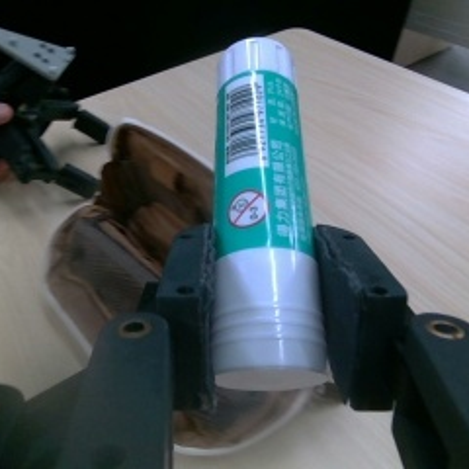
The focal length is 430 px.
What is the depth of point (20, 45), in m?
0.364
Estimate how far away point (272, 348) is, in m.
0.085
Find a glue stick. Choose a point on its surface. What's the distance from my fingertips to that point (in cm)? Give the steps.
Where the fingertips would meet: at (259, 258), depth ≈ 11.2 cm
Glue stick: at (268, 331), depth ≈ 8.7 cm
Forward = object depth - fingertip depth = 8.7 - 11.2 = -2.5 cm
Right of the fingertips ≈ 0.0 cm
Down from the fingertips ≈ 1.3 cm
Distance = √(forward² + right² + down²) = √((-2.5)² + 0.0² + 1.3²) = 2.8 cm
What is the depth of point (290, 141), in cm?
13.5
